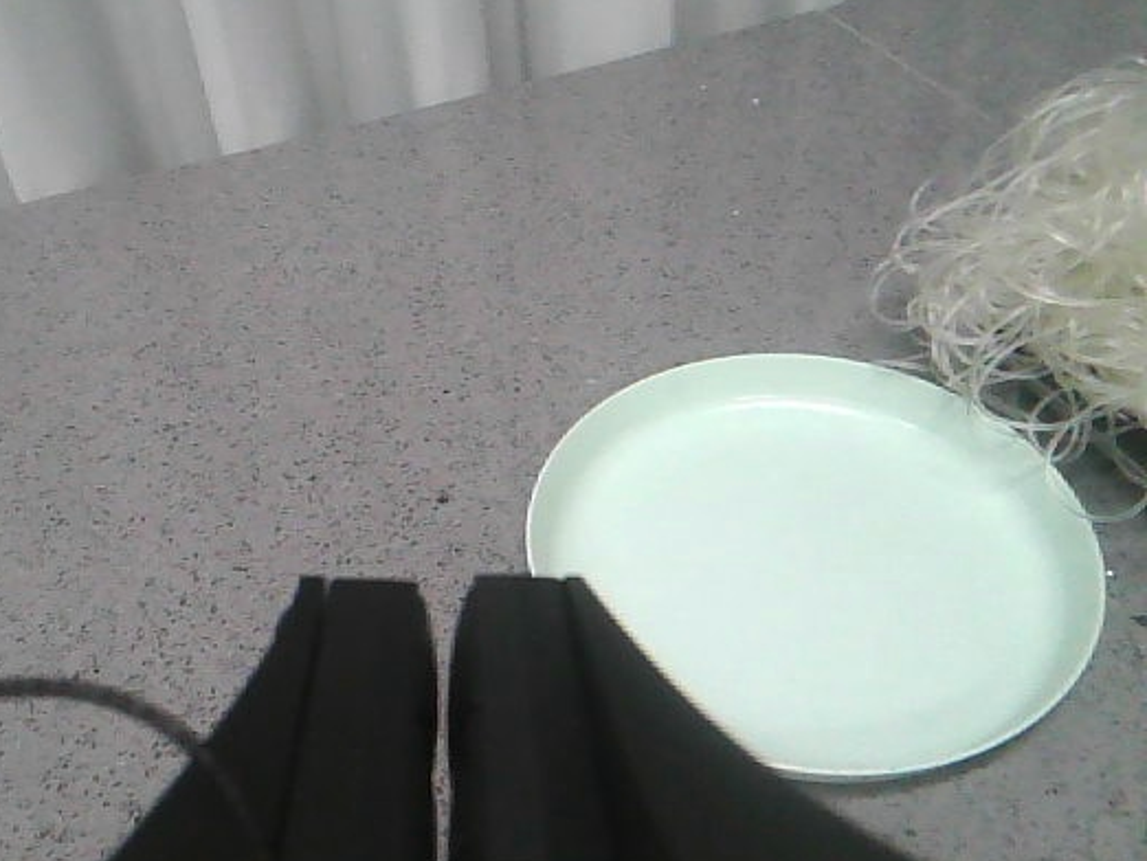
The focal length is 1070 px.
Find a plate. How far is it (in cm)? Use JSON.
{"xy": [855, 569], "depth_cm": 37.4}
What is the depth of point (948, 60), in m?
0.645
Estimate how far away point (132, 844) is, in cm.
7.2
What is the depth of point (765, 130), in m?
0.613
